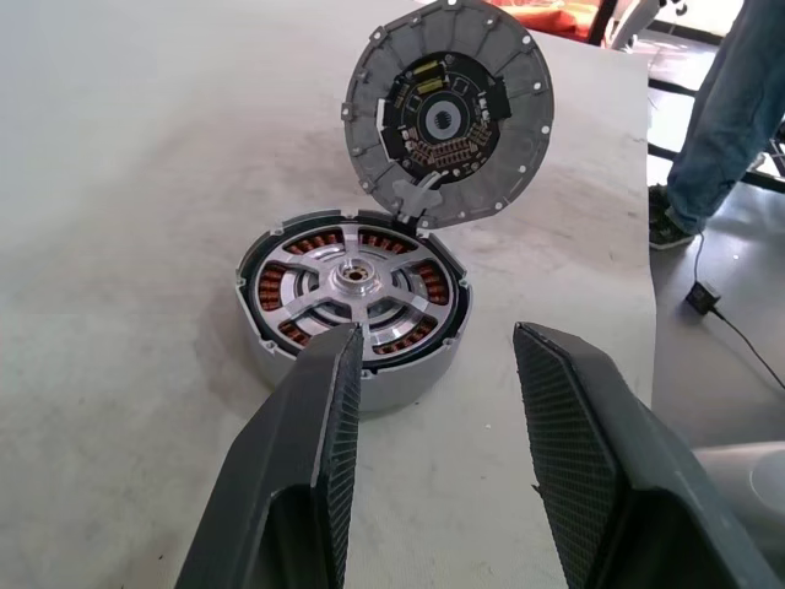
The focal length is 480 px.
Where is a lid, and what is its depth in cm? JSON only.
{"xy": [448, 107], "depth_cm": 19.8}
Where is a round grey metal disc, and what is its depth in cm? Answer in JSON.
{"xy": [470, 27], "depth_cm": 18.3}
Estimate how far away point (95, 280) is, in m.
0.21
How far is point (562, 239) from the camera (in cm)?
27.9
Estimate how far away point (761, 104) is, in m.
1.30
